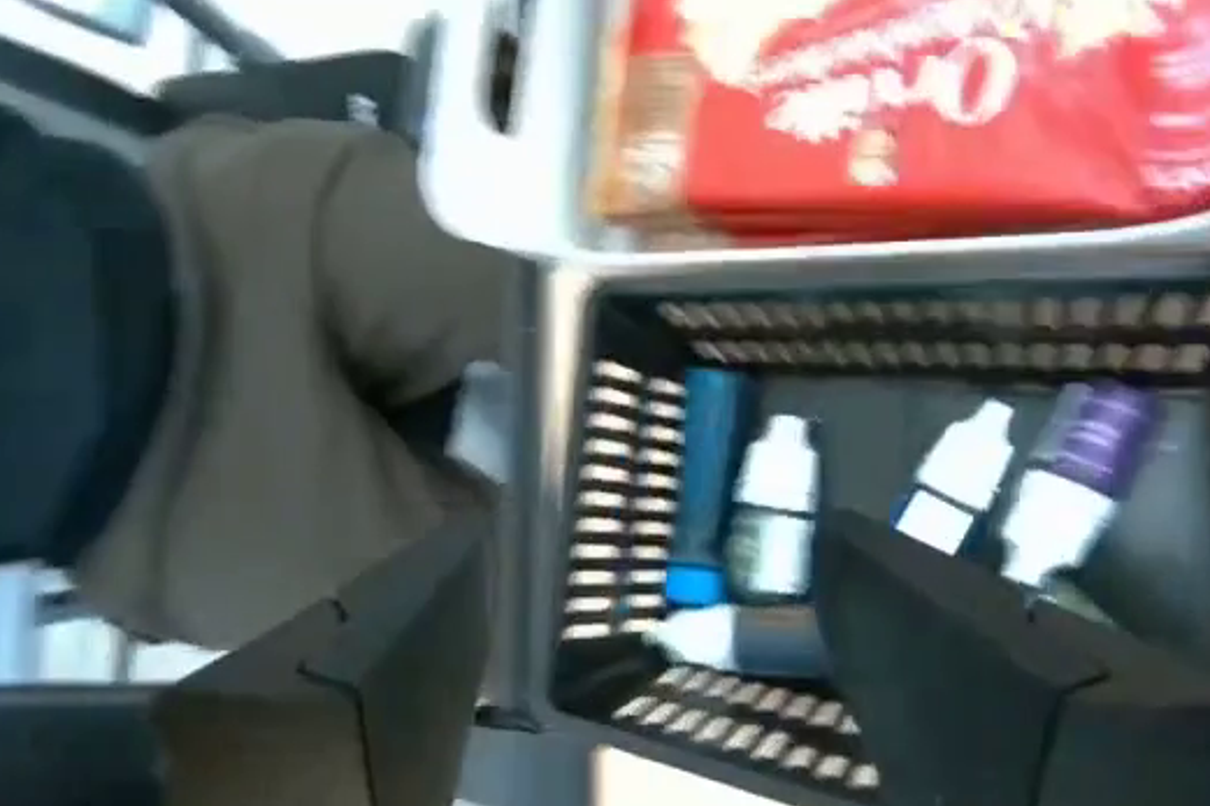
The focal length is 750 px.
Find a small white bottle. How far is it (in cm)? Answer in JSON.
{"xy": [767, 549], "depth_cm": 20.0}
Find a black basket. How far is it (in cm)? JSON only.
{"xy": [1201, 340], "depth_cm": 15.0}
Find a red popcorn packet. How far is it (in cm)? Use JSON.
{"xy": [865, 110], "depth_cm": 17.7}
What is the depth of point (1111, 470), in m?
0.168
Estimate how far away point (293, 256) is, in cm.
58.6
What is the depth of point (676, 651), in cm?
20.6
